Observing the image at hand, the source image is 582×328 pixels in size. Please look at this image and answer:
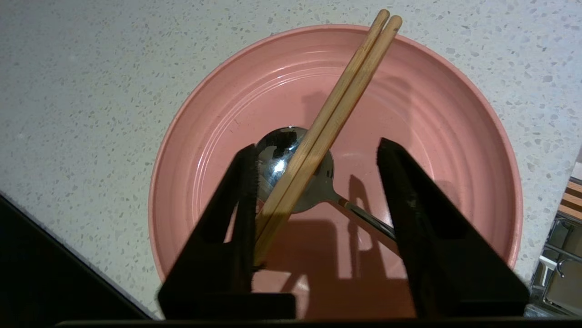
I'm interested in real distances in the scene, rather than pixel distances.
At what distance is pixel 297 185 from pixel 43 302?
0.660 feet

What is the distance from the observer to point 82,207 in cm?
22.3

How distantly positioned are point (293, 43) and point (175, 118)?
88 millimetres

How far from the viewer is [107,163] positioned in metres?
0.23

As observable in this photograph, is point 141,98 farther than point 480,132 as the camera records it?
Yes

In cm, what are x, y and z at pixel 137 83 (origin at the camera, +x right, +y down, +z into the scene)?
(-12.7, -7.1, 24.3)

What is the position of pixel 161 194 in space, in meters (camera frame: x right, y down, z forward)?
(-0.079, 0.016, 0.181)

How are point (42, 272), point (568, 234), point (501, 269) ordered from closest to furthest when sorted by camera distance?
point (501, 269) < point (568, 234) < point (42, 272)

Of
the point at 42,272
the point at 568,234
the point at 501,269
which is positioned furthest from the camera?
the point at 42,272

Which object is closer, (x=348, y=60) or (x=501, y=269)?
(x=501, y=269)

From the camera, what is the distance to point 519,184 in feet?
0.44

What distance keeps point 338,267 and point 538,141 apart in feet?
0.42

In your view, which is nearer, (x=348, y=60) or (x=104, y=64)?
(x=348, y=60)

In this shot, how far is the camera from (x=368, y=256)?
0.527ft

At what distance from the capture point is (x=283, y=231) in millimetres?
176

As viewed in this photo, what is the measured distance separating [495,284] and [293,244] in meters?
0.12

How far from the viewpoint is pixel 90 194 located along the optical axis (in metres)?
0.23

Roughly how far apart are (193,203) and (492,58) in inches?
8.01

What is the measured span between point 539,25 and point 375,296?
0.18 m

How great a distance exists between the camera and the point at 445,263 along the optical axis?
0.07m

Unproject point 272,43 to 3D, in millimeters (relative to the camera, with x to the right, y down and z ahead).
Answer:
(-11, -79, 185)

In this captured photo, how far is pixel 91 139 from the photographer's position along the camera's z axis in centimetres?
23.9

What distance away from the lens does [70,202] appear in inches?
8.95
